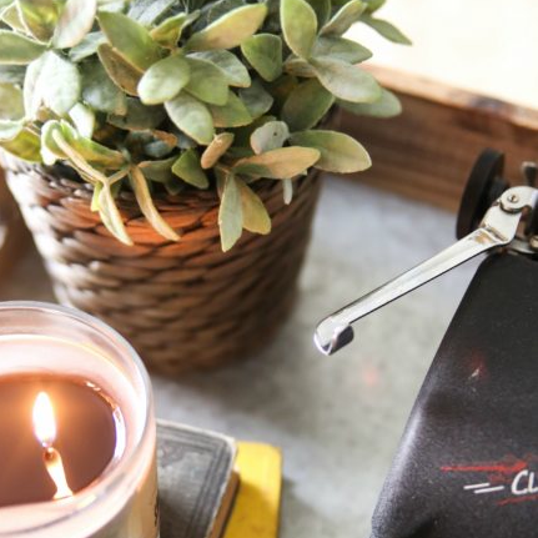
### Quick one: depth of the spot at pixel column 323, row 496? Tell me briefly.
Around 0.644m.

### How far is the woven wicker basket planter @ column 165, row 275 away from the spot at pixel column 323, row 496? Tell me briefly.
Roughly 0.114m in a straight line.

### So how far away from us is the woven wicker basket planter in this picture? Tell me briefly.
Estimated at 0.594m.

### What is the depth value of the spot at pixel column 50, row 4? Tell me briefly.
The camera is 0.511m from the spot at pixel column 50, row 4.

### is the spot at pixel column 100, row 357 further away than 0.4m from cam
yep

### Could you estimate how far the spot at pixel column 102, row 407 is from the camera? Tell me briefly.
I'd estimate 0.539m.

